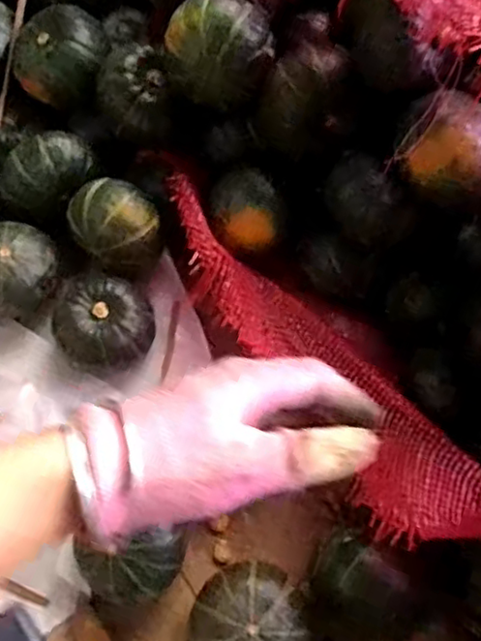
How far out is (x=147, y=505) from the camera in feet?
0.836

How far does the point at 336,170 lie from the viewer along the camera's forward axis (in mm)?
565

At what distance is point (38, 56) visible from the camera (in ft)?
2.037

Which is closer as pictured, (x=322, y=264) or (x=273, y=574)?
(x=273, y=574)

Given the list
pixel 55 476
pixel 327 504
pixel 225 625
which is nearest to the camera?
pixel 55 476

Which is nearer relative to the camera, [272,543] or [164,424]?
[164,424]

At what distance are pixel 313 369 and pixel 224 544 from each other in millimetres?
332

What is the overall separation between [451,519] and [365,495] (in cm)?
6.5

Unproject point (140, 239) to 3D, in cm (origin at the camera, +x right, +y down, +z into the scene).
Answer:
(-9.3, -7.6, 60.5)

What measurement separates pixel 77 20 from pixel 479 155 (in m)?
0.409

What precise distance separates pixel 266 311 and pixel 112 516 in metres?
0.349

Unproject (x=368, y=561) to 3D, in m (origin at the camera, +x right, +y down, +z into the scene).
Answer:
(0.097, 0.181, 0.501)

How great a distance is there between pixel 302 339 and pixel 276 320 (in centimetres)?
2.9

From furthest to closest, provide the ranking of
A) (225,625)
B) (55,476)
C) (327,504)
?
(327,504), (225,625), (55,476)

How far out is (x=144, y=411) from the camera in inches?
10.57

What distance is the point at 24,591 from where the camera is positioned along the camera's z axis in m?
0.583

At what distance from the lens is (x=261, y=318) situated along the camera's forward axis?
22.81 inches

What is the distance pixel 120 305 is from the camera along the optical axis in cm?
60.2

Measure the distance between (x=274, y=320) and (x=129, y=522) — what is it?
0.342 metres

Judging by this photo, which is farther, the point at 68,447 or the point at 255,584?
the point at 255,584

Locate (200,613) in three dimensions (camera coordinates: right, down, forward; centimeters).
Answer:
(-3.1, 23.1, 52.9)

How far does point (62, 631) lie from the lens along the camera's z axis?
57.4cm

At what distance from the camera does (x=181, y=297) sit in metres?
0.651
